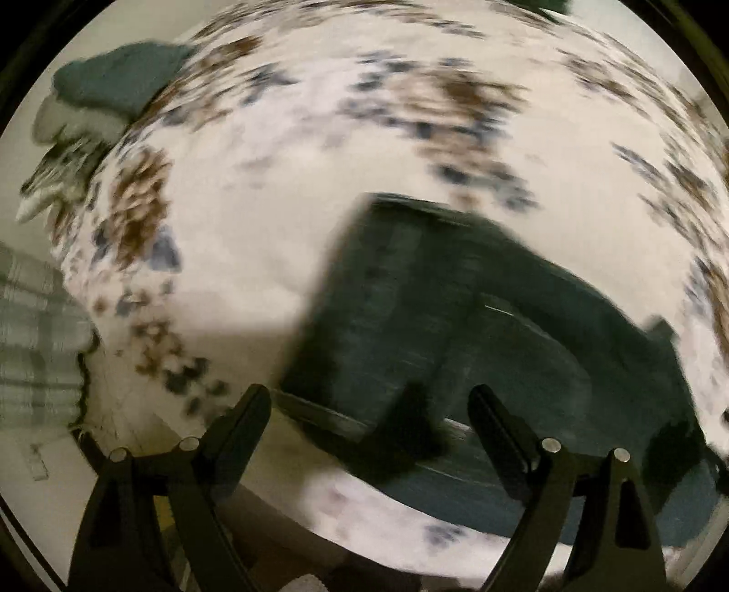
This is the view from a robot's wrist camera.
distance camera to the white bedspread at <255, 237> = 22.5 centimetres
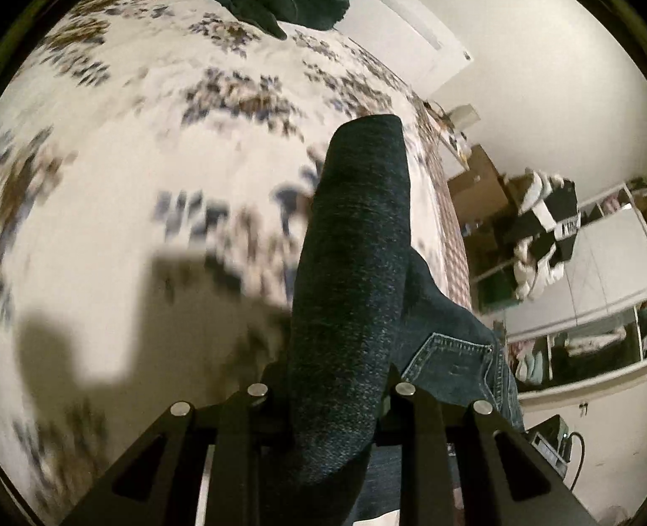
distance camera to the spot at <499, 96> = 111.7 centimetres
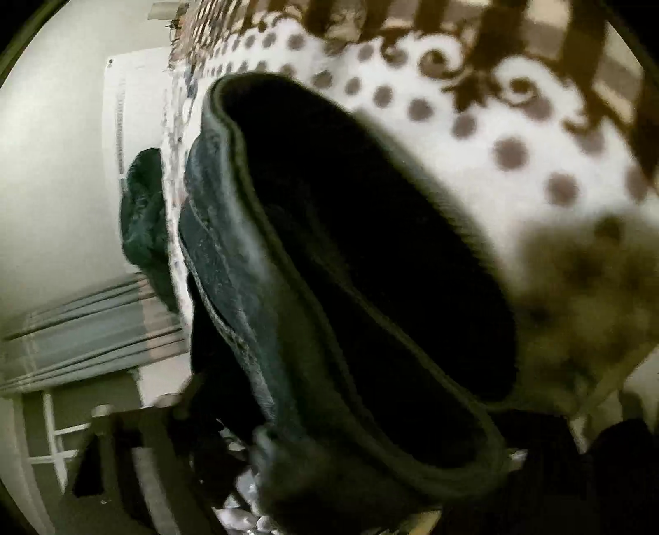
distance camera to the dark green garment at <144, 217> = 138.9 centimetres
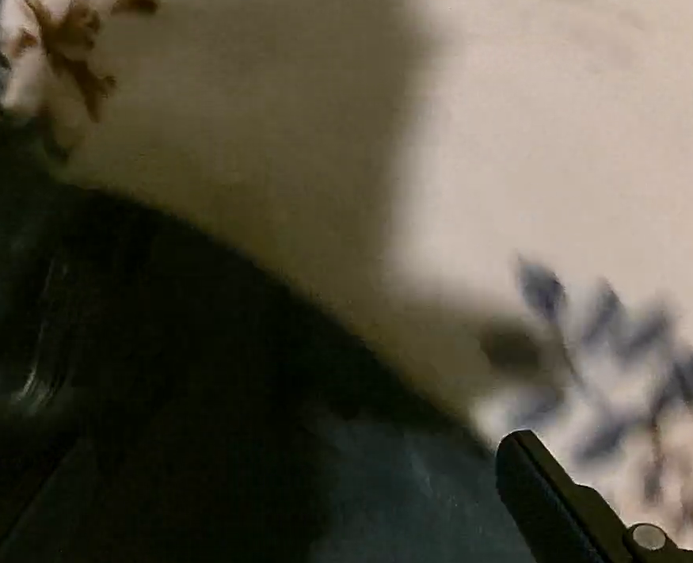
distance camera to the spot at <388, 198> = 14.5 centimetres
